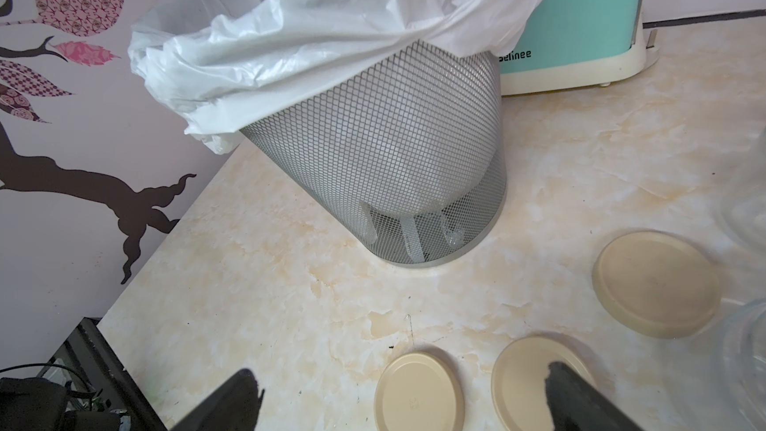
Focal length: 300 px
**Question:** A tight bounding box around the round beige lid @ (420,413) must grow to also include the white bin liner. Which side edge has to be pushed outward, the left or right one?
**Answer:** Left

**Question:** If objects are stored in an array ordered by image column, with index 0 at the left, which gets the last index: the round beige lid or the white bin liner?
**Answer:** The round beige lid

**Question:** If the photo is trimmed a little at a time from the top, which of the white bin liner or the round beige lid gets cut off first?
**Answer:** The white bin liner

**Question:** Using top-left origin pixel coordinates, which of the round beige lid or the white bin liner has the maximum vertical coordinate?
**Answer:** The round beige lid

